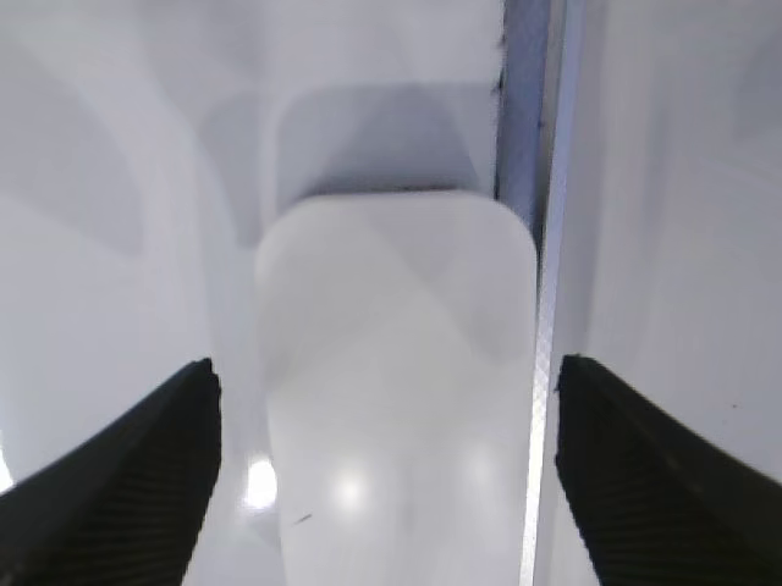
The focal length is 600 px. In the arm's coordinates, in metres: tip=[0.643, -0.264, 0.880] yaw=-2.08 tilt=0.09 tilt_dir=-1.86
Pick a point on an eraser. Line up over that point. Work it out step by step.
Eraser: pixel (397, 391)
Where the gripper would land: (382, 363)
Gap right in the image ≈ 0.004 m
Gap up in the image ≈ -0.007 m
Image right, in the arm's axes = (cos(yaw), sin(yaw)) = (cos(-2.08), sin(-2.08)) = (-0.487, -0.873)
Image up, in the arm's axes = (-sin(yaw), cos(yaw)) = (0.873, -0.487)
Move = gap right × image right + gap up × image up = 0.004 × (-0.487, -0.873) + (-0.007) × (0.873, -0.487) = (-0.008, 0.000) m
New position = tip + move = (0.643, -0.264) + (-0.008, 0.000) = (0.635, -0.264) m
Length of the move = √((-0.008)² + 0.000²) = 0.008 m
Lined up already (within 0.02 m)? 0.008 < 0.02, so yes
